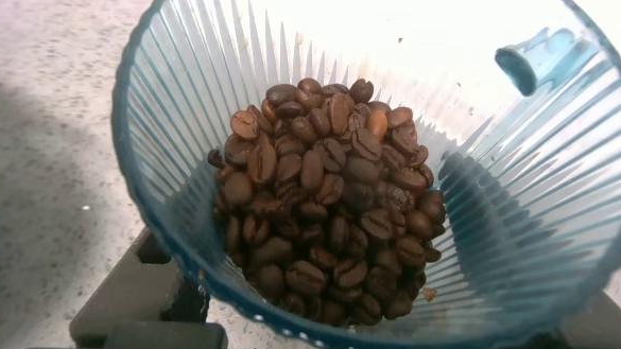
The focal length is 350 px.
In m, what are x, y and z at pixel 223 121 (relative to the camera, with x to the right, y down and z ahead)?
(-0.030, -0.018, 0.117)

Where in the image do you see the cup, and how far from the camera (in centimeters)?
(565,194), 9.6 centimeters

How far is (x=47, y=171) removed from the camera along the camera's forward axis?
0.745 feet

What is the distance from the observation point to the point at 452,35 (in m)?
0.12

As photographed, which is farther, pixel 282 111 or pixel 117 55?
pixel 117 55

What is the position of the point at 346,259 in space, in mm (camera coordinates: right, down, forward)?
(11, 26, 106)

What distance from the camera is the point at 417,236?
0.12 meters

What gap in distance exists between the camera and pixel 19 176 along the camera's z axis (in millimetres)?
220

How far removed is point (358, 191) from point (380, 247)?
0.063 ft

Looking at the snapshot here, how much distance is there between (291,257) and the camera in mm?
104

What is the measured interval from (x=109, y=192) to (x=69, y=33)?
0.523 ft

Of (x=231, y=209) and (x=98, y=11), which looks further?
(x=98, y=11)

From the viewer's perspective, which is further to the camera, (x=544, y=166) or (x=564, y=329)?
(x=544, y=166)

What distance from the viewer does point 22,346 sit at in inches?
7.02

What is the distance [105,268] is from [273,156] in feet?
0.54

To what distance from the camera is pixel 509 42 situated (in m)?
0.11

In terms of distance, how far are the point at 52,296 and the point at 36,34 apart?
219mm

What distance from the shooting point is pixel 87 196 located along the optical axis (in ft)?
0.74
